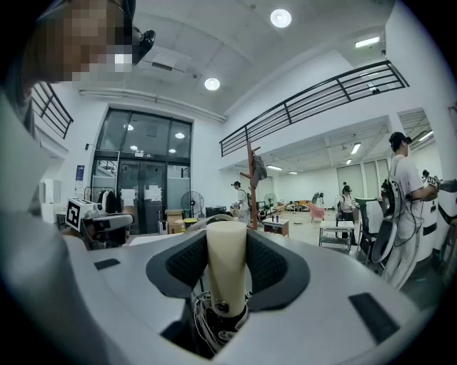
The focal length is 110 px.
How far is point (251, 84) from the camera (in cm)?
308.3
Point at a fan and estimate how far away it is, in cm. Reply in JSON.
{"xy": [193, 202], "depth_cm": 360.6}
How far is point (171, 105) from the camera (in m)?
3.41
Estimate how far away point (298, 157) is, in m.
3.56
